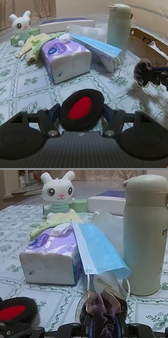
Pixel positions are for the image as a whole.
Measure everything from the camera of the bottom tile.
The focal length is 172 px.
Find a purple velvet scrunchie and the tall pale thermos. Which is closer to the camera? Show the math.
Purple velvet scrunchie: pixel (104, 323), depth ≈ 12.1 cm
Tall pale thermos: pixel (144, 237), depth ≈ 22.2 cm
Compare the depths: 12.1 < 22.2
Closer to the camera: purple velvet scrunchie
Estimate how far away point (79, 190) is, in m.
1.191
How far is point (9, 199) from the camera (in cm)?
148.5
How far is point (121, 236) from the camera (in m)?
0.312
